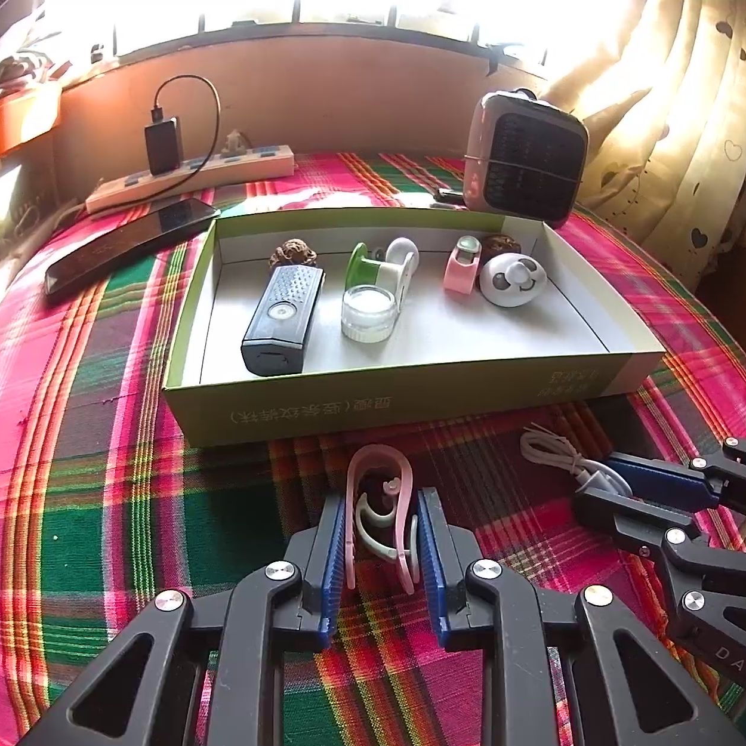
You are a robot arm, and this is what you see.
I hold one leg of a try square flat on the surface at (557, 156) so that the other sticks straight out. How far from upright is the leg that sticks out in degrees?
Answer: 83
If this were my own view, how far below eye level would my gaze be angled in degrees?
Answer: 47
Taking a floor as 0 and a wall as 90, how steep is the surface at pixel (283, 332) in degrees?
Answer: 2
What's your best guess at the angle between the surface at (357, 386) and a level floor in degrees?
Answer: 90
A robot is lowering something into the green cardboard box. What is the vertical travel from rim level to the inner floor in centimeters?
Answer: 4
